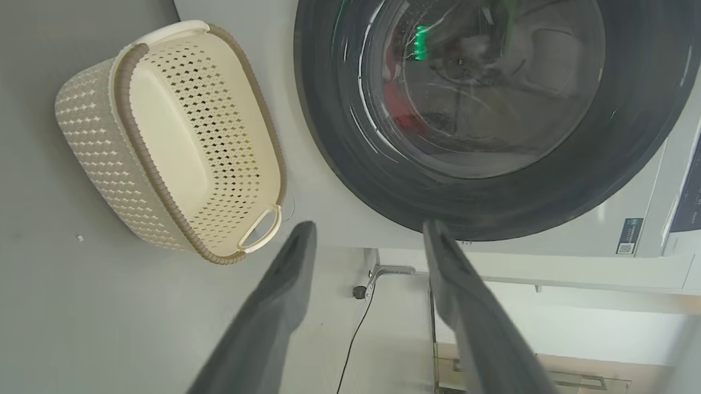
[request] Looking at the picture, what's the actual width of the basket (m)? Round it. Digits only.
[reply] 0.23
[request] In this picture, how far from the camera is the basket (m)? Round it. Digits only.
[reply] 0.46
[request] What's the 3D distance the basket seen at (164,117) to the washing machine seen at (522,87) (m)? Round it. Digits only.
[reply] 0.49
